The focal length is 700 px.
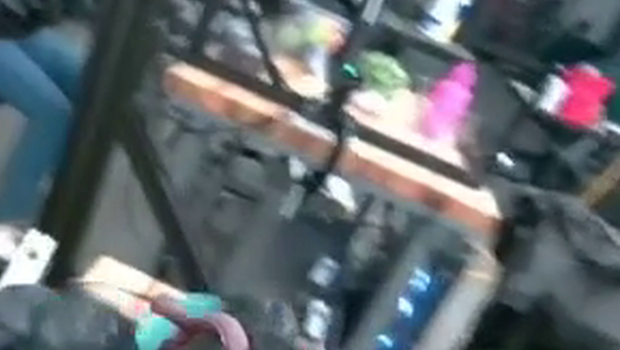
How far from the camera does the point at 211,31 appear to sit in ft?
5.927

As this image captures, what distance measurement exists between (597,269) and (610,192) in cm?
389.4

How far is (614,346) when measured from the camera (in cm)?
41.8

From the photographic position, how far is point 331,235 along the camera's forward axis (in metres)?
2.493

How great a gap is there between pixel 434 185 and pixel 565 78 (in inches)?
98.03

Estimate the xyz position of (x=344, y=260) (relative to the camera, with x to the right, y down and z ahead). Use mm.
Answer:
(105, 287, 2374)

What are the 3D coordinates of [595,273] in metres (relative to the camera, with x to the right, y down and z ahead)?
(0.170, 0.061, 0.458)

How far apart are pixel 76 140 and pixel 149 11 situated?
0.358 feet

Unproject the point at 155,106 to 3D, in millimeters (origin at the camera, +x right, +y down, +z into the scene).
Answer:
(-118, -52, 528)

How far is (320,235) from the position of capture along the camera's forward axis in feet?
8.147

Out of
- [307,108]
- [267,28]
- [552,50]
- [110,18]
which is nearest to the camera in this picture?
[110,18]

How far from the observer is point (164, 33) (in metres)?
0.501

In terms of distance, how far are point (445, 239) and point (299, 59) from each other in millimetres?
681

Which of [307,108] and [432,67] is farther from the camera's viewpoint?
[432,67]

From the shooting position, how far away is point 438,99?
1.947m

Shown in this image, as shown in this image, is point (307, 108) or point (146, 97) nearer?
point (146, 97)

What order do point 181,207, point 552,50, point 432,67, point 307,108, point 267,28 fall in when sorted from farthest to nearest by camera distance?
point 552,50 → point 432,67 → point 267,28 → point 307,108 → point 181,207

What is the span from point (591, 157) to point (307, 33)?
2.228 metres

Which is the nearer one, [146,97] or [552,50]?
[146,97]

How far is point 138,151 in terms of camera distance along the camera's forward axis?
517mm

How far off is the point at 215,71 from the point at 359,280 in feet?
2.876

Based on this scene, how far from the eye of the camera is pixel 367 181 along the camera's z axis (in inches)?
62.20

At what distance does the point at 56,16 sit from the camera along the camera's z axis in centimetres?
72.4
